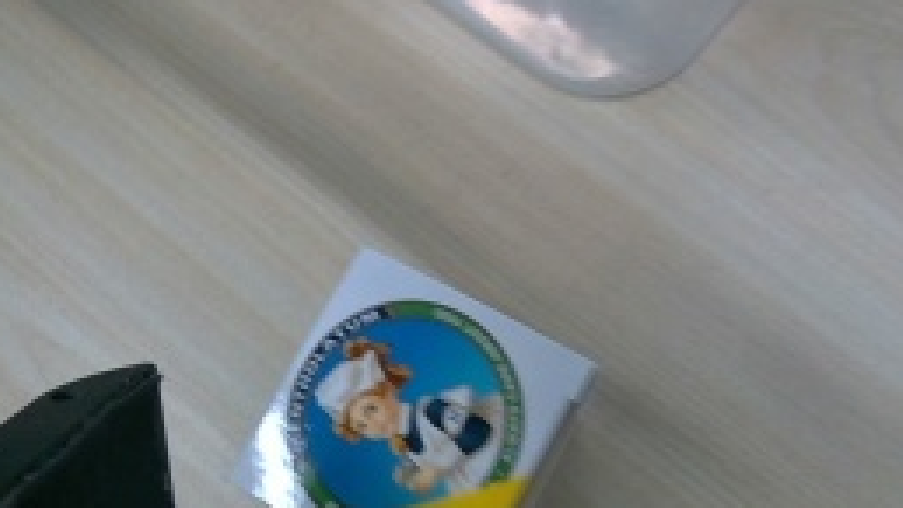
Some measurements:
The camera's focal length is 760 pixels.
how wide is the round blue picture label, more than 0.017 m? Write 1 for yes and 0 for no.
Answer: 1
